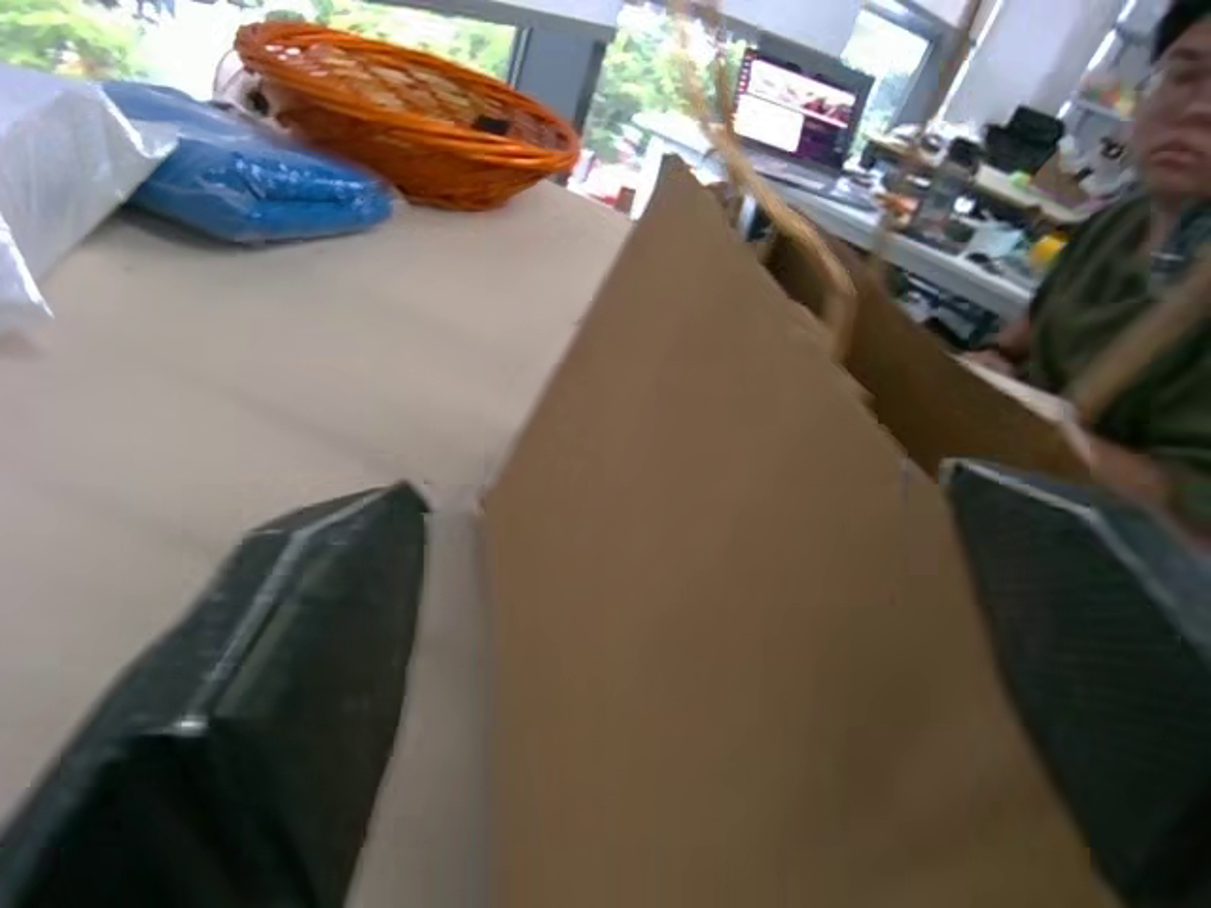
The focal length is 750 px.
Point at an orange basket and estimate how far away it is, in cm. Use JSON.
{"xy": [460, 140], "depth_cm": 52.0}
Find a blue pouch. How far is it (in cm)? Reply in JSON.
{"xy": [237, 180], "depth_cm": 39.7}
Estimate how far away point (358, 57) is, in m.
0.66
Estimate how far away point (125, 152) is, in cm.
37.9
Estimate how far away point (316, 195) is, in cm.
45.1
